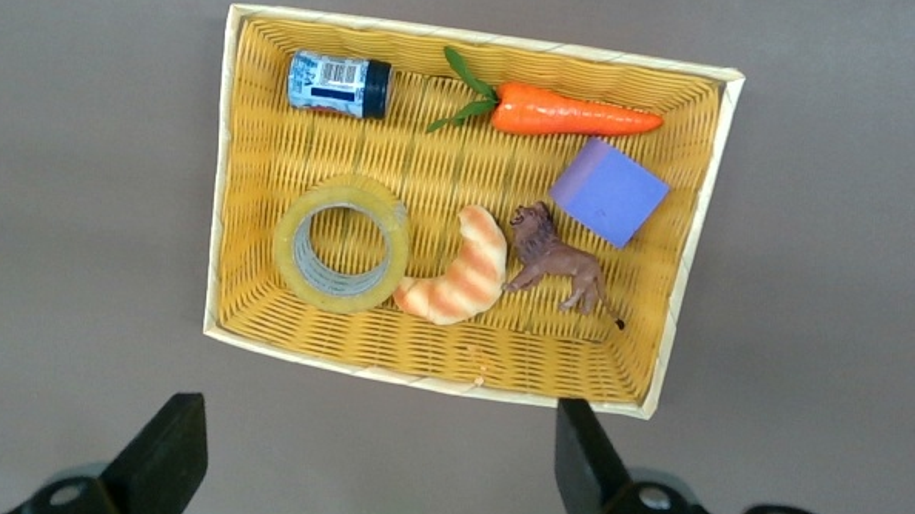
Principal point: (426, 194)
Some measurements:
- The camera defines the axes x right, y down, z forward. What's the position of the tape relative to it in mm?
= [-77, 82, 506]
